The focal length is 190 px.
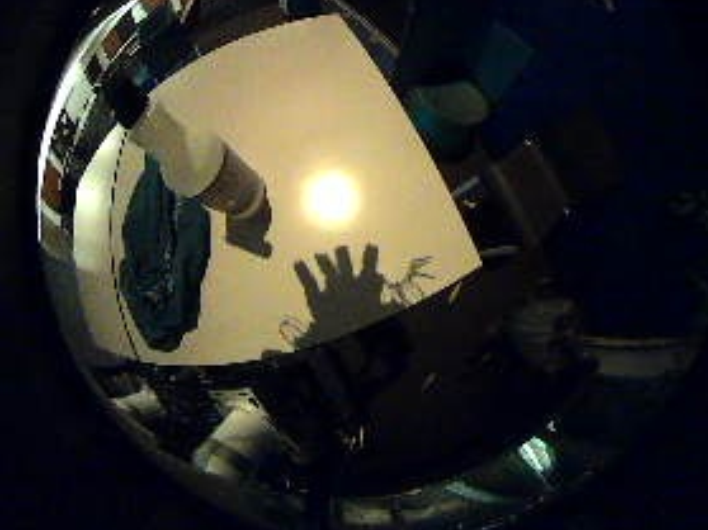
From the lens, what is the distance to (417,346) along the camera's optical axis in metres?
1.160

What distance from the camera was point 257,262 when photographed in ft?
0.934

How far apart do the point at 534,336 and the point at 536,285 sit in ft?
1.883

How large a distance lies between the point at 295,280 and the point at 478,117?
3.907 ft

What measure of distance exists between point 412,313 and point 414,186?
1002mm

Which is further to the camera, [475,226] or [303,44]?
[475,226]

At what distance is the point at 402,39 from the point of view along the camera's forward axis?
46.3cm

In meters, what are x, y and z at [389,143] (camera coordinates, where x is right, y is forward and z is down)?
(0.057, 0.274, -0.204)

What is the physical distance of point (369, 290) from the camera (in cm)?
28.2

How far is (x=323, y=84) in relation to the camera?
27.2cm

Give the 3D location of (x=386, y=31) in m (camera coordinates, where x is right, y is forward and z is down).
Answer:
(0.129, 0.519, -1.279)

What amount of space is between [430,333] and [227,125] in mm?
1336

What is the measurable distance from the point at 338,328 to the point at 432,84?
56.05 inches

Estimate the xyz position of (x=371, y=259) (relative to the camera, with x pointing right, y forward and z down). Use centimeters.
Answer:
(2.5, 28.0, -0.7)

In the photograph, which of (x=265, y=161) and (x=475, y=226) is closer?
(x=265, y=161)

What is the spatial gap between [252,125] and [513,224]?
3.102ft

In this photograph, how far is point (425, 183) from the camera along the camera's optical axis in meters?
0.274

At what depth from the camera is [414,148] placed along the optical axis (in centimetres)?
27.2

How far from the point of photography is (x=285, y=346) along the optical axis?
0.287 metres

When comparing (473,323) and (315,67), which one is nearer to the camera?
(315,67)

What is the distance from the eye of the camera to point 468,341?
1.151 m
